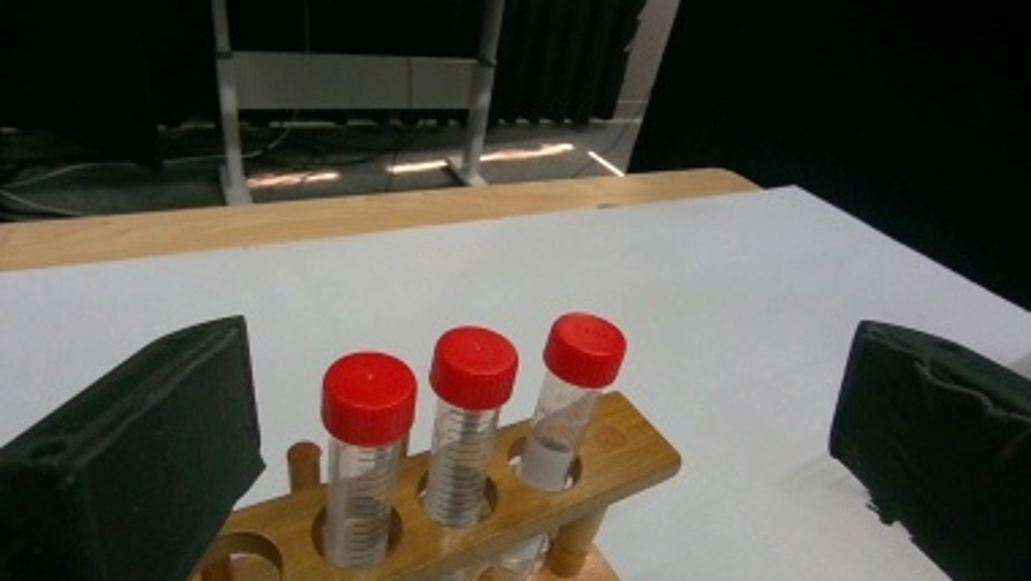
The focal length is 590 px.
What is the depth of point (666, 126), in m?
1.589
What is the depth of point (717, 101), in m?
1.487
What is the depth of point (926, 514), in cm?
7.2
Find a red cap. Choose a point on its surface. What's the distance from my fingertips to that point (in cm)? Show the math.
Where the fingertips would meet: pixel (538, 358), depth ≈ 11.4 cm
Red cap: pixel (370, 381), depth ≈ 12.9 cm
Ahead = object depth - fingertip depth = 12.9 - 11.4 = 1.5 cm
Right of the fingertips ≈ -3.6 cm
Down from the fingertips ≈ 0.6 cm
Distance = √(ahead² + right² + down²) = √(1.5² + (-3.6)² + 0.6²) = 3.9 cm
